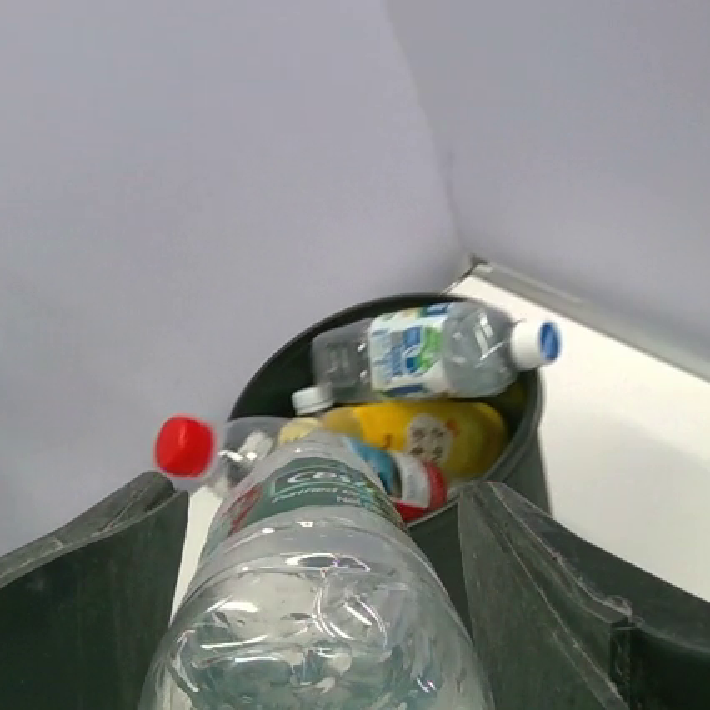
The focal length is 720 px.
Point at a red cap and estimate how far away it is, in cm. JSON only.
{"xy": [185, 445], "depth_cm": 37.9}
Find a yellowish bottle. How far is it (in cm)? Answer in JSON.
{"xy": [450, 432], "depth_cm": 52.9}
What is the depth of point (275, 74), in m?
0.792
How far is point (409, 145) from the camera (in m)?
0.931
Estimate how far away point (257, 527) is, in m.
0.128
